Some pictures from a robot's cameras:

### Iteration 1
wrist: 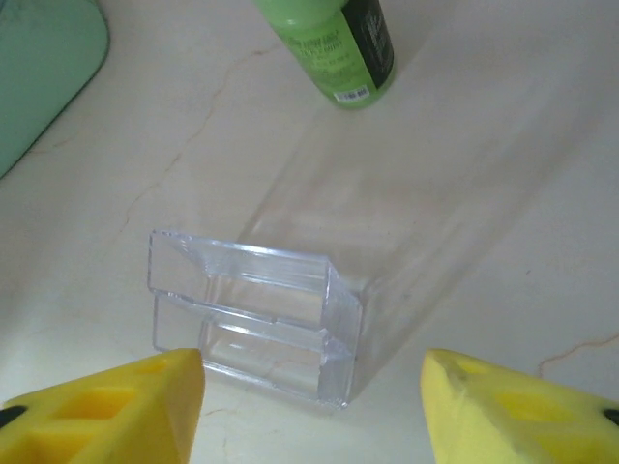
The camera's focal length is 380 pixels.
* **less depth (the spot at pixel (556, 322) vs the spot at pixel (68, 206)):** the spot at pixel (556, 322)

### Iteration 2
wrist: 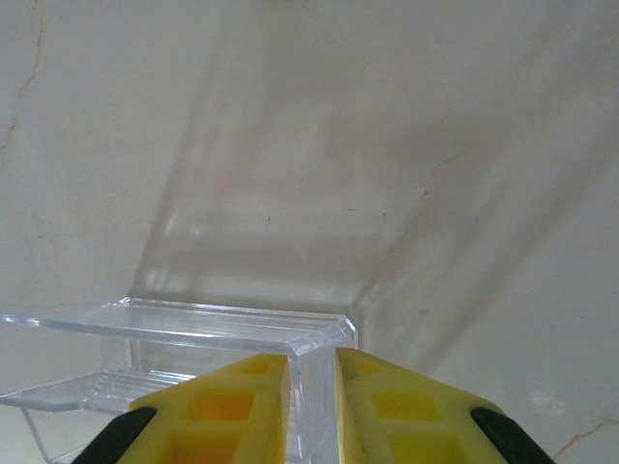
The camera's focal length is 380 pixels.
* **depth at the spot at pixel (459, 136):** 117 millimeters
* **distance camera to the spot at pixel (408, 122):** 121 millimeters

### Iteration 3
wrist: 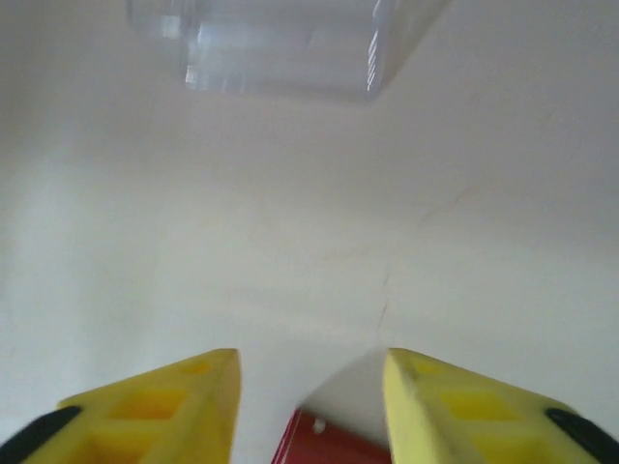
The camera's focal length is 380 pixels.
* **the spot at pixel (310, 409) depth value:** 228 millimeters
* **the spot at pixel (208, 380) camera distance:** 73 millimeters

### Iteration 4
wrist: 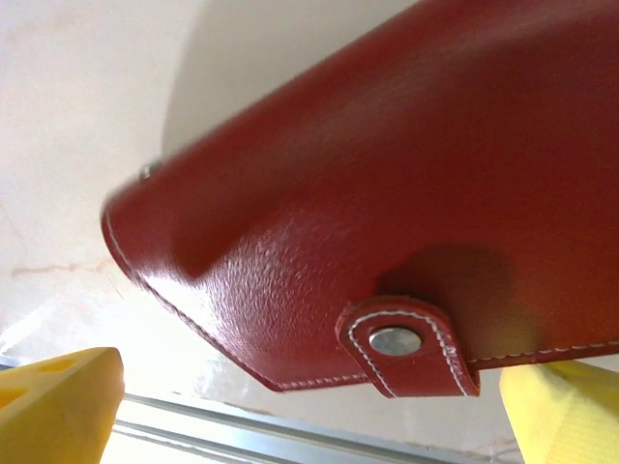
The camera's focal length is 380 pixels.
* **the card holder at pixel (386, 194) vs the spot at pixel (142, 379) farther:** the spot at pixel (142, 379)
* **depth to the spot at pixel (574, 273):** 62 millimeters
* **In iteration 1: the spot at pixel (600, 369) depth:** 169 millimeters
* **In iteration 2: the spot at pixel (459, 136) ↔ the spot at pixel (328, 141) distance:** 42 millimeters

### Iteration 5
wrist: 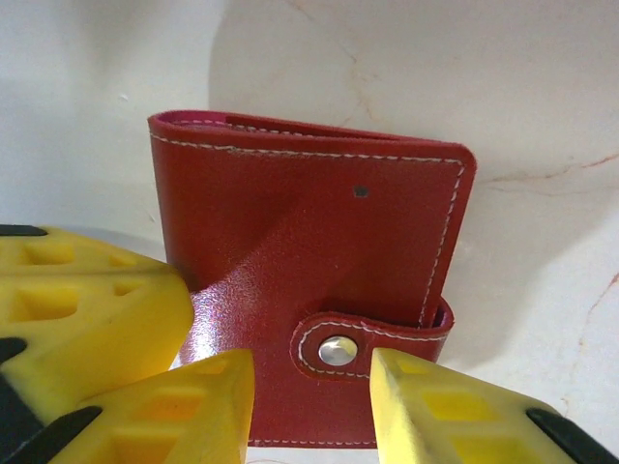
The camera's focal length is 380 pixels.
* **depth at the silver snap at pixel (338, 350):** 92 millimeters
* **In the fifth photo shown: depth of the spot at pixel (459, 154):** 73 millimeters
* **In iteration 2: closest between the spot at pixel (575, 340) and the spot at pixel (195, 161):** the spot at pixel (575, 340)
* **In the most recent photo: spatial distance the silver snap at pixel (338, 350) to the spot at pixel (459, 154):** 52 millimeters
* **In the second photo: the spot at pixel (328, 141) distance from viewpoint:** 129 millimeters
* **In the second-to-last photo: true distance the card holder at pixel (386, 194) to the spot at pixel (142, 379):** 155 millimeters
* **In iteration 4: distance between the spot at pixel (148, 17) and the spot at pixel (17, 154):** 66 millimeters
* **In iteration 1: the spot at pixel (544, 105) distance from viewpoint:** 192 millimeters
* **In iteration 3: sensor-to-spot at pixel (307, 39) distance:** 185 millimeters
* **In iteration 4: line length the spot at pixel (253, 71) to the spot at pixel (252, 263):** 39 millimeters
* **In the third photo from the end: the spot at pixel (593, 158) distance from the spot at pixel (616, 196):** 21 millimeters
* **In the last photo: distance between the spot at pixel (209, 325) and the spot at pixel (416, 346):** 51 millimeters
